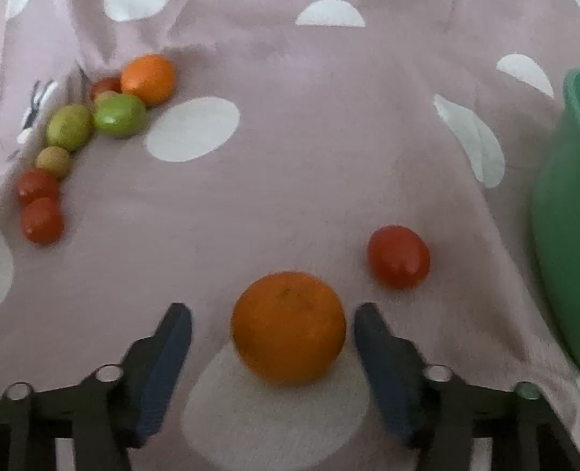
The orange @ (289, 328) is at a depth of 10.6 centimetres.
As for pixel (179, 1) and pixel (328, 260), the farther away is pixel (179, 1).
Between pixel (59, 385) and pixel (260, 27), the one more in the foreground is pixel (59, 385).
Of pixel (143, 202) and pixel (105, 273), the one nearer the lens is pixel (105, 273).
